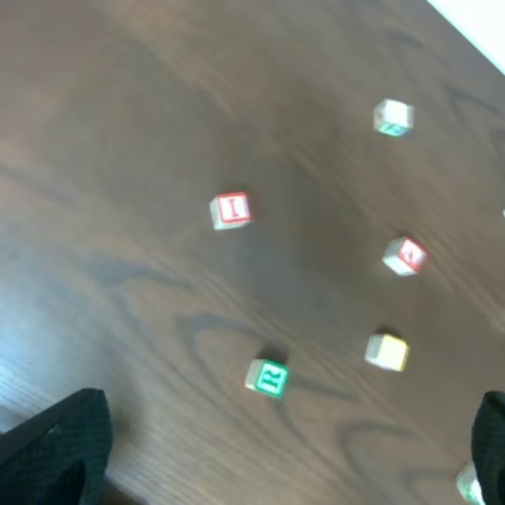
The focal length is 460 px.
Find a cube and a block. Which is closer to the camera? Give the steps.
Cube: at (392, 111), depth ≈ 55.2 cm
Block: at (230, 209), depth ≈ 45.5 cm
Comparison: 45.5 < 55.2
Answer: block
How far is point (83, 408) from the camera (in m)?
0.09
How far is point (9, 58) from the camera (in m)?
0.43
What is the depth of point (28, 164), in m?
0.42
